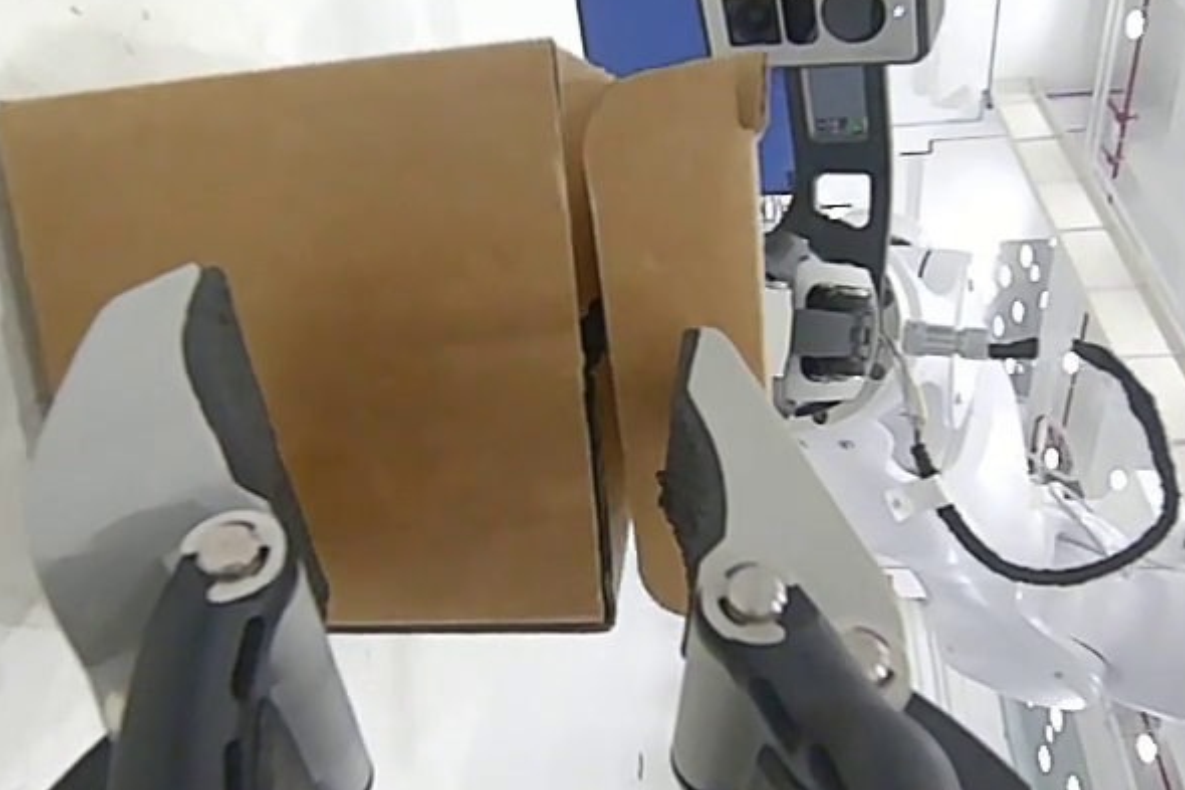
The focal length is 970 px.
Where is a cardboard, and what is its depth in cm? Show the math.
Pixel: (420, 234)
Edges: (381, 59), (381, 628)
Span in the image = 628 - 59 = 569 px
Actual span ≈ 8.3 cm
Depth = focal length * actual span / span in the image = 970 * 8.3 / 569 = 14.1 cm
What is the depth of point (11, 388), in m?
0.139
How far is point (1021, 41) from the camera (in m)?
7.183
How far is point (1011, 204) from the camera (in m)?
7.105
